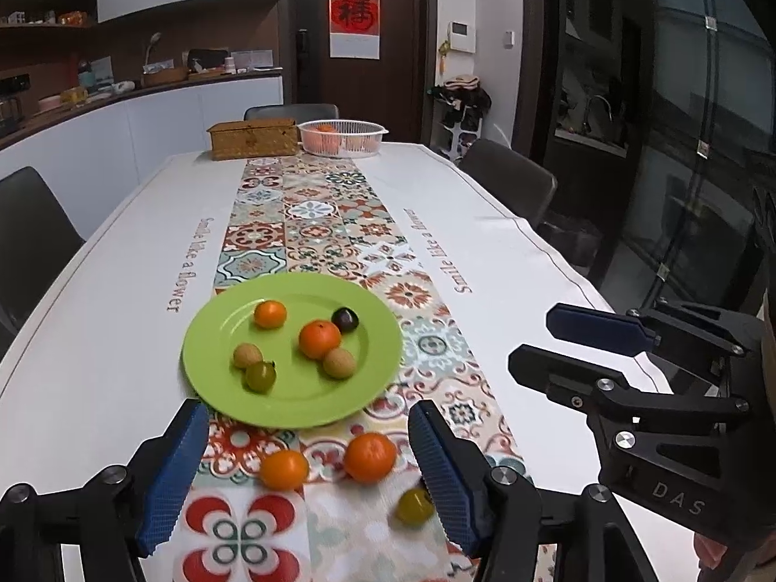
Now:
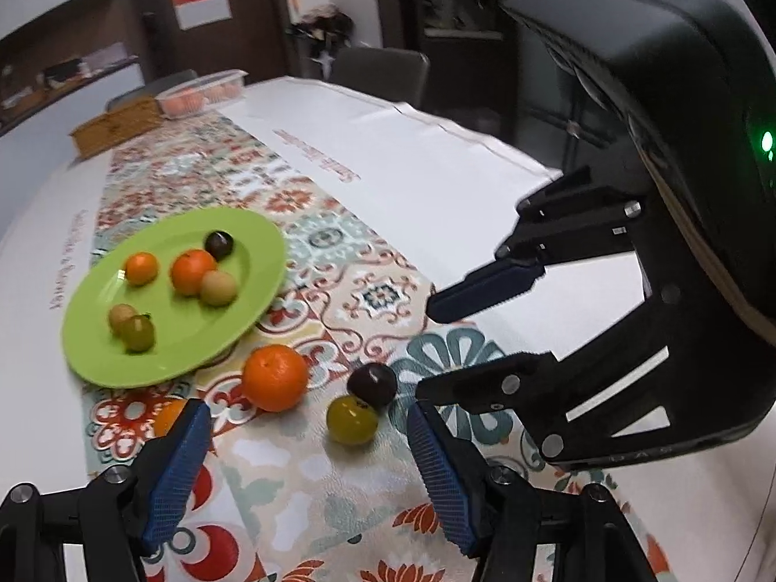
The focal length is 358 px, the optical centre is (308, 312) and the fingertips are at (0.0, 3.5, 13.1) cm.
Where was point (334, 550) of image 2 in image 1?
out of view
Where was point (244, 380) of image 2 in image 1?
[348, 452]
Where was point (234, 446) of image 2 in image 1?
[319, 497]
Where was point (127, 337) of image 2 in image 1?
[250, 377]
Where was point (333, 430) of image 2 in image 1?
[400, 509]
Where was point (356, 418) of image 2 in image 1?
[421, 507]
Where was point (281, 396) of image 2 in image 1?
[373, 474]
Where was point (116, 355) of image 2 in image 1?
[233, 385]
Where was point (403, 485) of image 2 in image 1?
[433, 562]
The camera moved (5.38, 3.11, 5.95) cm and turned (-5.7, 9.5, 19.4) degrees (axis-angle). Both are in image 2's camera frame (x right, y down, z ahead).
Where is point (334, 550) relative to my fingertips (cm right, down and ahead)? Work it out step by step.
Match in image 1: out of view, so can't triangulate
Estimated depth: about 15.1 cm
Right of the camera: about 1.3 cm
Down from the camera: about 12.0 cm
Offset = (right, down, depth) - fingertips = (1.3, 12.0, 15.1) - (0.0, 3.5, 13.1) = (1.3, 8.5, 2.0) cm
Would closing now pinch that exact spot? no
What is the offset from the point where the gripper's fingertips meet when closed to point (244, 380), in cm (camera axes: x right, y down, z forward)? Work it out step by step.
Match in image 1: (348, 452)
Lens distortion: too large to triangulate
Estimated depth: about 19.8 cm
Right of the camera = (x - centre x) * depth / focal length = (244 - 308) * 19.8 / 358 = -3.5 cm
Down from the camera = (y - centre y) * depth / focal length = (380 - 312) * 19.8 / 358 = 3.8 cm
Offset = (right, down, depth) - fingertips = (-3.5, 3.8, 19.8) - (0.0, 3.5, 13.1) = (-3.5, 0.3, 6.7) cm
Would closing now pinch that exact spot? no
